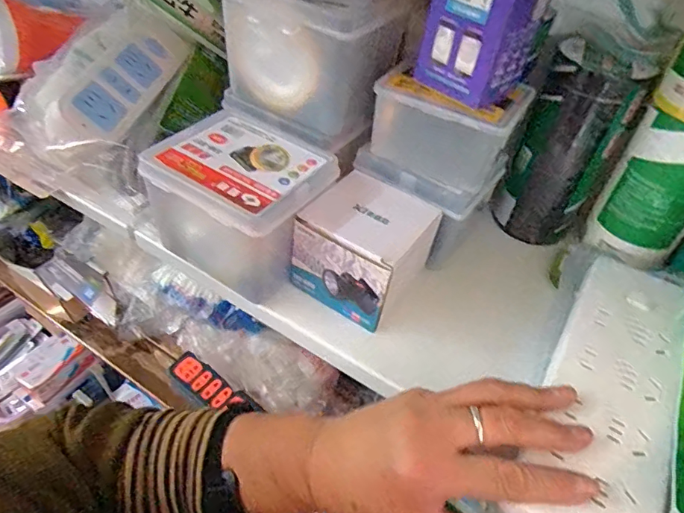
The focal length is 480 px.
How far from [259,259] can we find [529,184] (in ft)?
0.816

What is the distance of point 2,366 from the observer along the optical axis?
4.062 ft

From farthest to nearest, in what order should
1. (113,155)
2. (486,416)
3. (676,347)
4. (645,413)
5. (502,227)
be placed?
(502,227)
(113,155)
(676,347)
(645,413)
(486,416)

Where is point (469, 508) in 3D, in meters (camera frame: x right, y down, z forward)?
(0.069, 0.137, 0.262)

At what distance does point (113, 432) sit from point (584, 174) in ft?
1.365

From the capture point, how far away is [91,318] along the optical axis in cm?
86.2

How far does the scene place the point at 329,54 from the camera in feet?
1.104

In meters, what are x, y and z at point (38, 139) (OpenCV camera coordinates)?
(-0.227, -0.088, 0.352)

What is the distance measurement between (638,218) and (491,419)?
237mm

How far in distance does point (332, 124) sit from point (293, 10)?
0.274ft

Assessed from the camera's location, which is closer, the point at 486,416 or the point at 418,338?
the point at 486,416

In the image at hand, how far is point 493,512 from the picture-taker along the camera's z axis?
10.18 inches

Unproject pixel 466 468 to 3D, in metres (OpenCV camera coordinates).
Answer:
(0.065, 0.111, 0.253)

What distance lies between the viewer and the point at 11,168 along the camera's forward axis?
1.430 feet

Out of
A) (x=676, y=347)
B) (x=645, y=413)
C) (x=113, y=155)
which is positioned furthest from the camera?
(x=113, y=155)

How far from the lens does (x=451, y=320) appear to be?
1.557 ft

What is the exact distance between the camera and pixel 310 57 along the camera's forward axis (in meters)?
0.346

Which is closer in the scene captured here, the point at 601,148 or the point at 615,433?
the point at 615,433

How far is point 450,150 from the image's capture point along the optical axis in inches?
13.42

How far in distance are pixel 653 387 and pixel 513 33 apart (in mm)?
238

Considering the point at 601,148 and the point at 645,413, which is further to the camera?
the point at 601,148

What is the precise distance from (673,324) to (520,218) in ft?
0.482

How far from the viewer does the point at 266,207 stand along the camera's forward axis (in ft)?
1.031
